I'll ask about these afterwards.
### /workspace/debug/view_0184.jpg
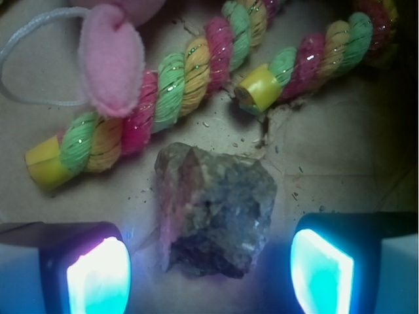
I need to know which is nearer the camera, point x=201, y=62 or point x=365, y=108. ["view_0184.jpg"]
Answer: Point x=201, y=62, by the look of it.
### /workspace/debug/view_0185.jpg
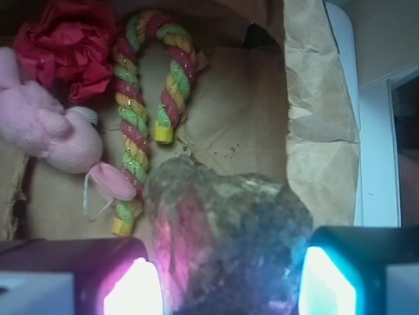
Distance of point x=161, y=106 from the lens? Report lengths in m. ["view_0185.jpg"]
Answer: The camera is 0.190 m from point x=161, y=106.
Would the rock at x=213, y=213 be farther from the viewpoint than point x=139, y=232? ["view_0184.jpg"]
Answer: no
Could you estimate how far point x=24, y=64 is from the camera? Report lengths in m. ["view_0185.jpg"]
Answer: 0.151 m from the camera.
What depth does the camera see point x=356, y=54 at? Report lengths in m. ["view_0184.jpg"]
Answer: It's about 0.066 m away.
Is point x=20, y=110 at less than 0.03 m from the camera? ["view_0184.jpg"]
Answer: no
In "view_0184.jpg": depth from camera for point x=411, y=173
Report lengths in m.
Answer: It's 0.084 m away.
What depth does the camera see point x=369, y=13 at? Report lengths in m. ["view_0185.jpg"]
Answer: Estimated at 0.209 m.
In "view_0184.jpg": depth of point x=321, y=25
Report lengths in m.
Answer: Roughly 0.091 m.
